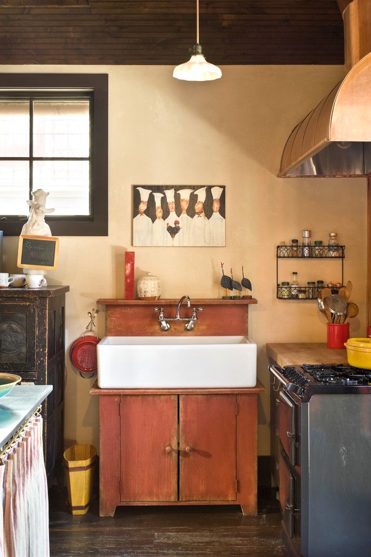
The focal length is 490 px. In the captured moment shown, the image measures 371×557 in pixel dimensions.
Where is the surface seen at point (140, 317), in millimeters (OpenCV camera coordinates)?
(-315, 268, 3404)

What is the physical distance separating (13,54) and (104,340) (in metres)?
2.09

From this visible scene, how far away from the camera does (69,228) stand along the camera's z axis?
11.4 ft

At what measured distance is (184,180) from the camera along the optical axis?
11.4ft

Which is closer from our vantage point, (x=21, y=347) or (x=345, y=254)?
(x=21, y=347)

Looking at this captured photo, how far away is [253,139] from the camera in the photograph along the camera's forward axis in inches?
137

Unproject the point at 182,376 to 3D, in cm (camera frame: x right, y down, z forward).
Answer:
(-2, 60, 300)

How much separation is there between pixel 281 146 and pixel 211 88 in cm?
65

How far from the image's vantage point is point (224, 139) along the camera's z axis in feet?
11.4

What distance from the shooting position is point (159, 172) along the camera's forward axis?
348cm

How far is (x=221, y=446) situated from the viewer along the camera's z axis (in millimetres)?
3047

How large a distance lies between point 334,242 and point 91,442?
2.24 metres

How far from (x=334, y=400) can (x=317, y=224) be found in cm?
160

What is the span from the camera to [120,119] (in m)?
3.47

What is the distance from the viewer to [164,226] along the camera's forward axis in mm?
3480

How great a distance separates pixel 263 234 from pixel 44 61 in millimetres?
1973

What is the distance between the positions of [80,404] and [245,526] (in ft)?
4.50

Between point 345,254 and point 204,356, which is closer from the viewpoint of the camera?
point 204,356

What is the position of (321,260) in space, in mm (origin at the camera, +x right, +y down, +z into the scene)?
(979, -127, 3514)

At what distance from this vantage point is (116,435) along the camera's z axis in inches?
119
